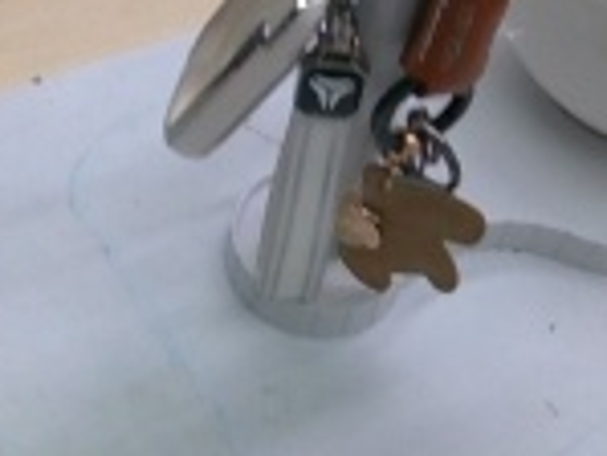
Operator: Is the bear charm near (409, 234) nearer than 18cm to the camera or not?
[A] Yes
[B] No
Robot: B
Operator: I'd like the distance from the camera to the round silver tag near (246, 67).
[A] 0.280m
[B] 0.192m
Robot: B
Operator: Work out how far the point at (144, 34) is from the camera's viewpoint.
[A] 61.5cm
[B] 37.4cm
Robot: B
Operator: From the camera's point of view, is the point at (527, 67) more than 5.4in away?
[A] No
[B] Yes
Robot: B
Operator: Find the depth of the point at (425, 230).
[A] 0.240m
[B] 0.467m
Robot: A
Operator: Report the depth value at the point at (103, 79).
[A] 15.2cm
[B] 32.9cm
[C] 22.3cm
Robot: B
